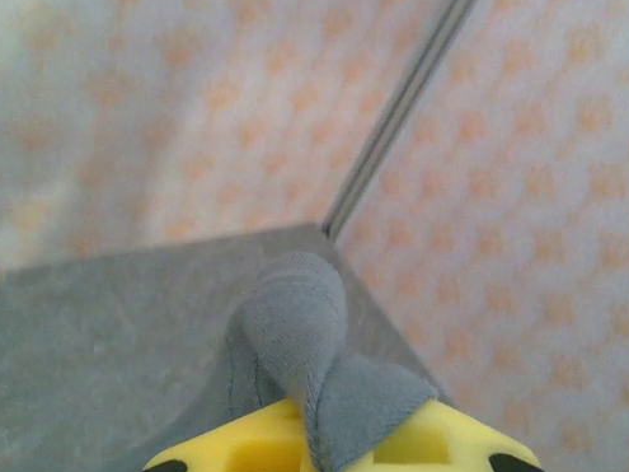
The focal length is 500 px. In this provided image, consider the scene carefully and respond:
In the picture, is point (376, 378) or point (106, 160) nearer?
point (376, 378)

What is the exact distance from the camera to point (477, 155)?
30.78 inches

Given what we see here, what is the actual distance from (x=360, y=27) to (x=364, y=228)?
0.411 metres

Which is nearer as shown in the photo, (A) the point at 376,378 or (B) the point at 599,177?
(A) the point at 376,378

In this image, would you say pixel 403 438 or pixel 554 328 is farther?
pixel 554 328

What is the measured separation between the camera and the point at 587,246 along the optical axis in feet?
2.208

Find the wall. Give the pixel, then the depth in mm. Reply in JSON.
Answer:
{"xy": [592, 162], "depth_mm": 652}

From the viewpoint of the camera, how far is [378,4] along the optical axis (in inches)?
26.97

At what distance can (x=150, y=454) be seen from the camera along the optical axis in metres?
0.572

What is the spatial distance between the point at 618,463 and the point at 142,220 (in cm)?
75.7

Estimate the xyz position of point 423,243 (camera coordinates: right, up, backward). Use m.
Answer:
(0.195, -0.013, -0.888)

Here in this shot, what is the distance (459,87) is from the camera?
2.583 ft

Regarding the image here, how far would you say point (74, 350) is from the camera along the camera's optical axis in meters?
0.632

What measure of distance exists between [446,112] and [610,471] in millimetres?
580

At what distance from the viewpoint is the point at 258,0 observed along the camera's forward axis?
0.583 m

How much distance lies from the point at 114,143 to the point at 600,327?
27.12 inches

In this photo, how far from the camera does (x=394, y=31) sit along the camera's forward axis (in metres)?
0.743

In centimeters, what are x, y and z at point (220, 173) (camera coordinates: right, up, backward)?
(-14.4, 9.6, -77.0)
